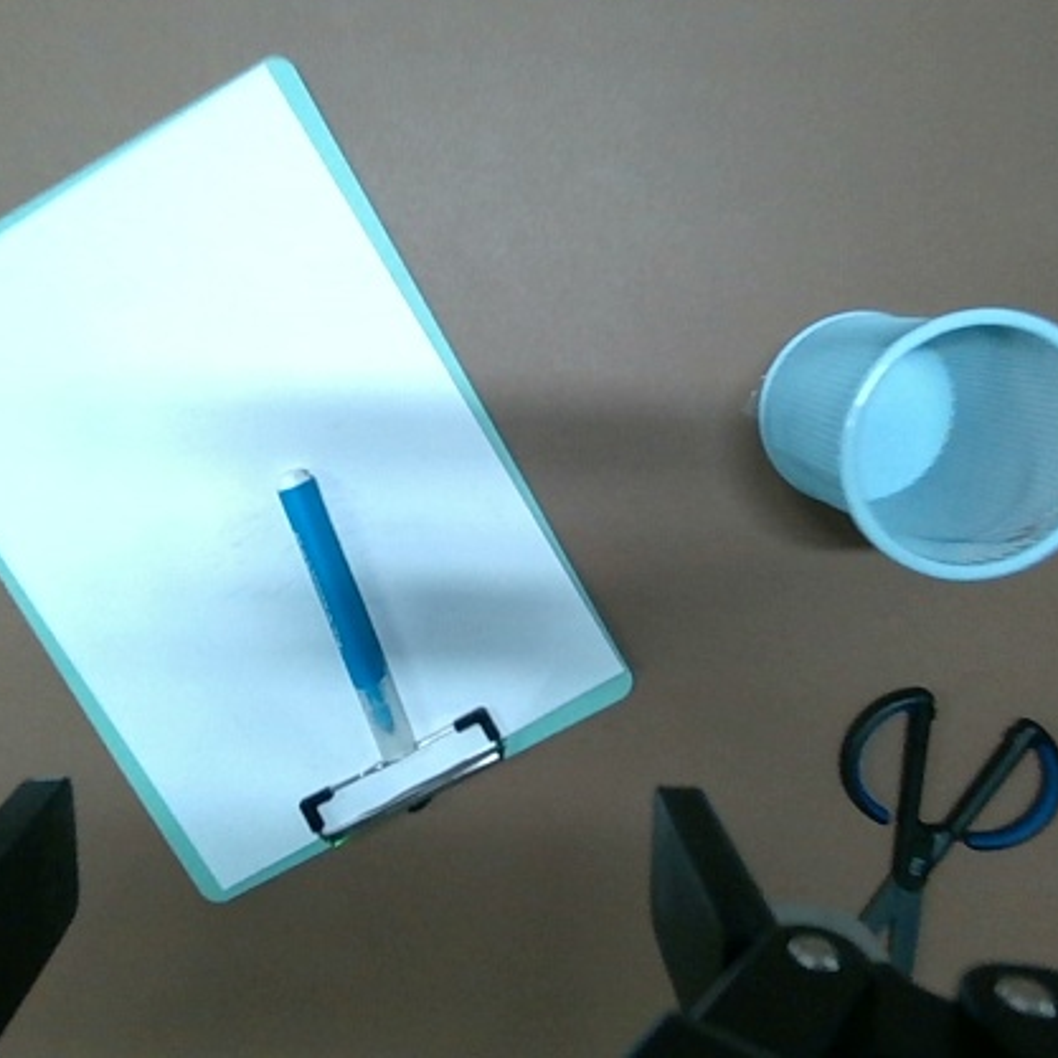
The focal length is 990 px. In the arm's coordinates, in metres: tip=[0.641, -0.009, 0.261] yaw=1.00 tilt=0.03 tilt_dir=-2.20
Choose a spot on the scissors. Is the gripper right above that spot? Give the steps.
Scissors: at (917, 835)
Going straight down, the gripper lands at: (424, 523)
Gap right in the picture ≈ 0.219 m
Gap up in the picture ≈ -0.143 m
Picture right, in the arm's axes = (cos(yaw), sin(yaw)) = (cos(1.00), sin(1.00)) = (0.540, 0.841)
Picture up, in the arm's axes = (-sin(yaw), cos(yaw)) = (-0.841, 0.540)
Move = gap right * picture right + gap up * picture up = 0.219 * (0.540, 0.841) + (-0.143) * (-0.841, 0.540) = (0.239, 0.107) m
Goal = tip + move = (0.641, -0.009) + (0.239, 0.107) = (0.880, 0.098) m
Distance to move = sqrt(0.239^2 + 0.107^2) = 0.262 m
Lined up (within 0.02 m)? 0.262 >= 0.02, so no
